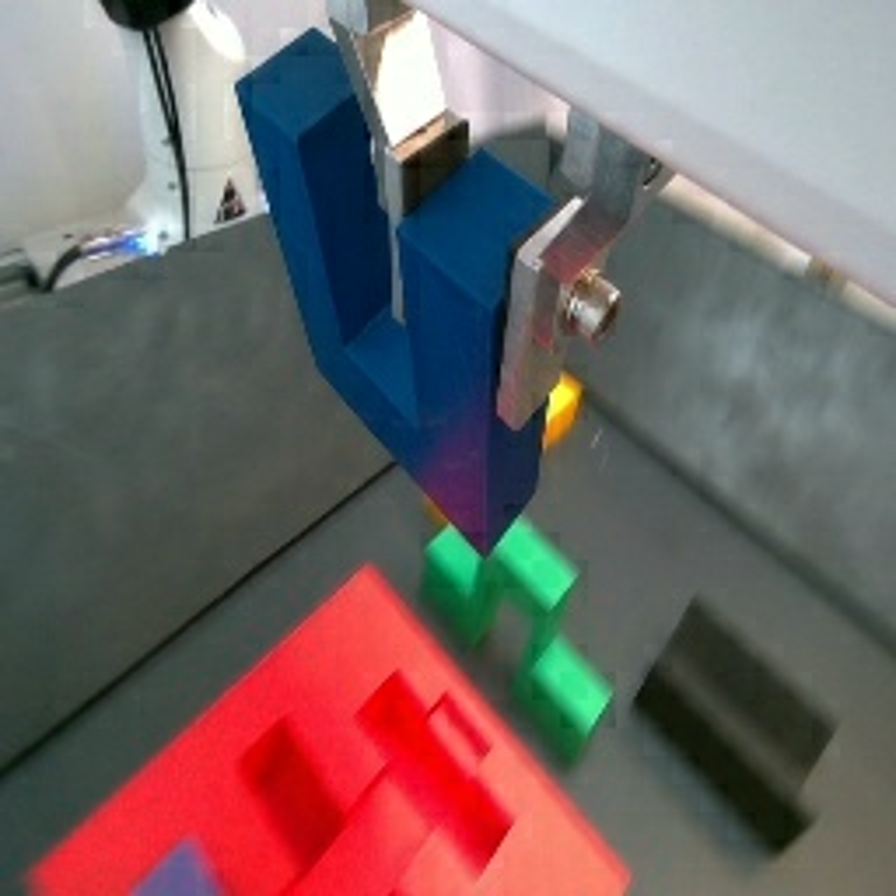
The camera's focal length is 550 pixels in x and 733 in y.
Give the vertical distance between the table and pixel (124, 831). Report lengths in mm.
55 mm
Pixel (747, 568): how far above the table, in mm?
0 mm
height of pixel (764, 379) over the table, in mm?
83 mm
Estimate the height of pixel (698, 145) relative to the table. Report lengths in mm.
367 mm
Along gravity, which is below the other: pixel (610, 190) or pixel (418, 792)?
pixel (418, 792)
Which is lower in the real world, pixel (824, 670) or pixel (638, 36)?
pixel (824, 670)
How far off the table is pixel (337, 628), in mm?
54 mm
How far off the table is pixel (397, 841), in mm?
44 mm
